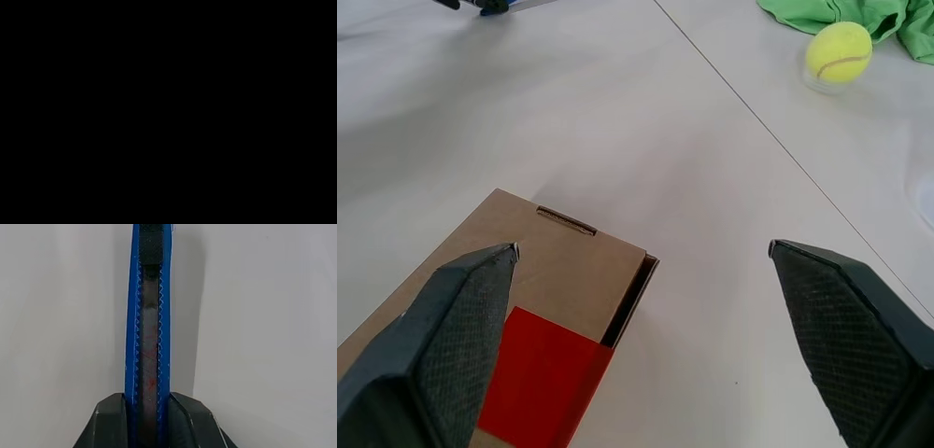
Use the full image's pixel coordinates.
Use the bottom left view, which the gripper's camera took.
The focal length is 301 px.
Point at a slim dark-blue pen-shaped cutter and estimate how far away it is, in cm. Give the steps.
Location: (148, 345)
Edges: (127, 348), (170, 349)
Size in the image = sqrt((170 - 127)^2 + (349 - 348)^2) = 43 px
Real size ≈ 1.4 cm
Distance from the camera = focal length * real size / size in the image = 301 * 1.4 / 43 = 9.8 cm
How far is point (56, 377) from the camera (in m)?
0.10
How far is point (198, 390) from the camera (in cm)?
9.7
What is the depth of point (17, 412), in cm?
10.2
